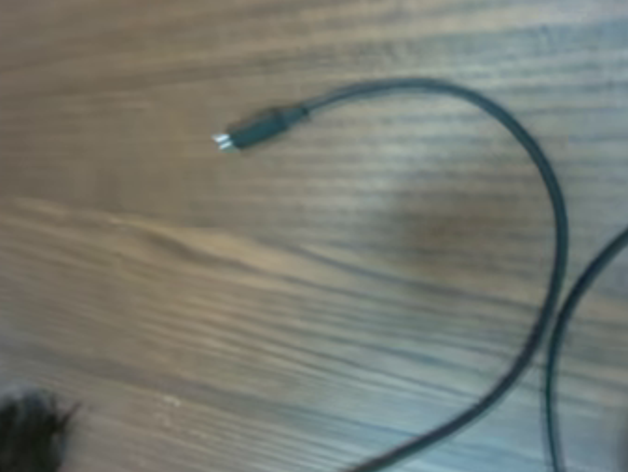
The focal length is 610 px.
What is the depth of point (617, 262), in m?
0.228
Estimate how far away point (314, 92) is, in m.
0.257
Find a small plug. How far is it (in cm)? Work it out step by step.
Pixel: (271, 122)
Opposite edges: (218, 147), (304, 107)
Span in pixels = √((304 − 218)² + (147 − 107)²) = 95 px
Actual span ≈ 4.4 cm
Distance = focal length × actual span / span in pixels = 610 × 4.4 / 95 = 28.3 cm
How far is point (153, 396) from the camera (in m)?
0.291
